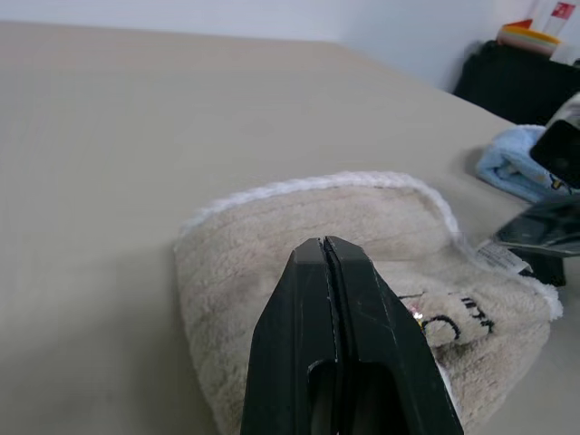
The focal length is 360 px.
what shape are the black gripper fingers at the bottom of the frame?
They taper upward to a narrow, blunt tip.

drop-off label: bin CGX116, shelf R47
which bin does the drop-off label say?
The label says bin CGX116.

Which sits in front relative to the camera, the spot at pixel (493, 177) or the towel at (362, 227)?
The closer one is the towel at (362, 227).

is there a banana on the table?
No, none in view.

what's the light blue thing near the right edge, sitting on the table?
It looks like a folded or bunched-up light blue towel.

